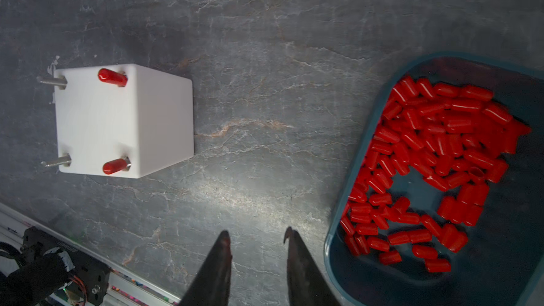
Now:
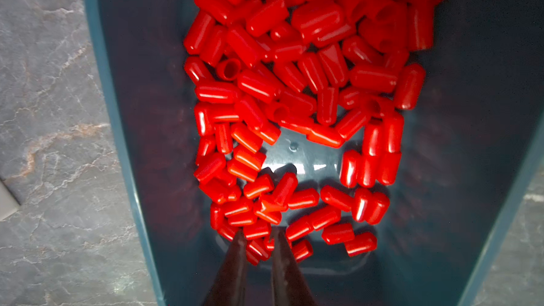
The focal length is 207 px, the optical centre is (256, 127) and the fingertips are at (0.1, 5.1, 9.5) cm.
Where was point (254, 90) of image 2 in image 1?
[411, 141]
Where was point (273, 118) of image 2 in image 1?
[415, 159]
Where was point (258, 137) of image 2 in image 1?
[395, 167]
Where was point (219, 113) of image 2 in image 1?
[377, 145]
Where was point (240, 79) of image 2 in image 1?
[404, 132]
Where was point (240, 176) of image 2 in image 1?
[374, 187]
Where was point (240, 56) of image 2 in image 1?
[410, 121]
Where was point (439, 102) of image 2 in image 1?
[513, 184]
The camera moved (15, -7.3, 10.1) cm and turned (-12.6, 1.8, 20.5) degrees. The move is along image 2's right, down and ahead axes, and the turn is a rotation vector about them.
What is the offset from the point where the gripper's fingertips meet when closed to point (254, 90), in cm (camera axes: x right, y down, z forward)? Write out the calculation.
In image 1: (411, 141)
Lens distortion: small
Corrected for the turn = (411, 141) rotated by (12.6, -1.8, -20.5) degrees = (394, 41)
Parallax in x = 394 - 254 = 140 px
Pixels from centre = 394 - 256 = 138 px
Depth = (focal length * move right - pixels from centre * move ahead) / parallax = (207 * 15 - 138 * 10.1) / 140 = (3105 - 1393.8) / 140 = 1711.2 / 140 = 12.2 cm
Right of the camera ≈ -0.1 cm
Down from the camera ≈ -2.0 cm
From the fingertips = (right, down, depth) - fingertips = (-0.1, -2.0, 12.2) - (0.1, 5.1, 9.5) = (-0.2, -7.1, 2.7) cm
Between the fingers? no
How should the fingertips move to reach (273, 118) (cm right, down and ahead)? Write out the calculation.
In image 1: (415, 159)
Lens distortion: small
Corrected for the turn = (415, 159) rotated by (12.6, -1.8, -20.5) degrees = (401, 58)
Parallax in x = 401 - 273 = 128 px
Pixels from centre = 401 - 256 = 145 px
Depth = (focal length * move right - pixels from centre * move ahead) / parallax = (207 * 15 - 145 * 10.1) / 128 = (3105 - 1464.5) / 128 = 1640.5 / 128 = 12.8 cm
Right of the camera = (x - centre x) * depth / focal length = (273 - 256) * 12.8 / 207 = 1.1 cm
Down from the camera = (y - centre y) * depth / focal length = (118 - 127) * 12.8 / 207 = -0.6 cm
From the fingertips = (right, down, depth) - fingertips = (1.1, -0.6, 12.8) - (0.1, 5.1, 9.5) = (1.0, -5.7, 3.3) cm
Between the fingers? no
